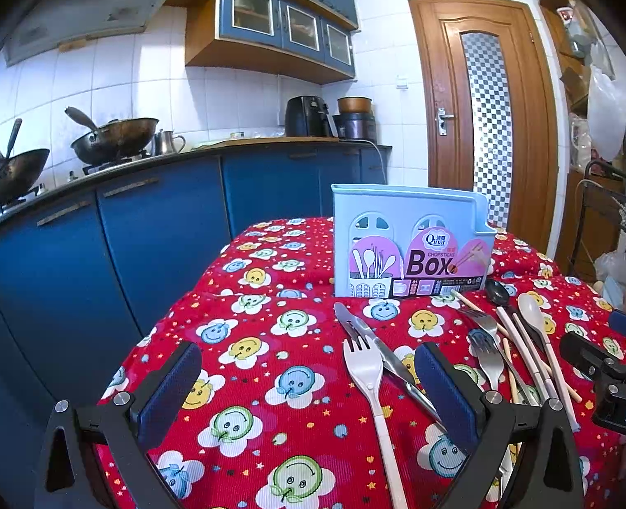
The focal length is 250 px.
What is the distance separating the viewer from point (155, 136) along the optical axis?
83.3cm

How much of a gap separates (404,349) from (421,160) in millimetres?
1576

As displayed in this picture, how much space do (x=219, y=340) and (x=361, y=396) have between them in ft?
0.44

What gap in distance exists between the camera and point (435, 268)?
9.49 inches

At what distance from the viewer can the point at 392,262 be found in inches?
9.44

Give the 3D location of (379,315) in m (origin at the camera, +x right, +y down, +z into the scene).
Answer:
(0.062, 0.056, 0.228)

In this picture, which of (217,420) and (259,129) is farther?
(259,129)

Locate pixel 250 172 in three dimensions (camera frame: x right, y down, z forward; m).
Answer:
(-0.204, -0.267, 0.784)

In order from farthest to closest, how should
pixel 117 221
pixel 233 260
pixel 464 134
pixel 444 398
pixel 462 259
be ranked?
pixel 464 134 > pixel 117 221 > pixel 233 260 > pixel 462 259 > pixel 444 398

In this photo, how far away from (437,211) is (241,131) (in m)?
1.31

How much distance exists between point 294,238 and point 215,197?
390mm

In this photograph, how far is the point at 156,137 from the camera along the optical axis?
835 mm

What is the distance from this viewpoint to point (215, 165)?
0.68 metres

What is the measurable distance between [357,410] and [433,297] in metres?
0.16

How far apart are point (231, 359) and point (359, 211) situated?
6.75 inches

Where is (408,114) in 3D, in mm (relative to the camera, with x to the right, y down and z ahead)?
(612, -910, 1388)

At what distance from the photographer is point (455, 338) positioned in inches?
7.23

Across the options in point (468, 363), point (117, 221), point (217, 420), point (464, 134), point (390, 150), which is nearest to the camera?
point (217, 420)

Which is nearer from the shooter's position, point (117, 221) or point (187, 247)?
point (117, 221)

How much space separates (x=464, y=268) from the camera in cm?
24.4

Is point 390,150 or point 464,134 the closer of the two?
point 464,134

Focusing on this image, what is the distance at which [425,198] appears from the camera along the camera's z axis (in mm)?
218

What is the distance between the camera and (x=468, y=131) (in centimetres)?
117.9
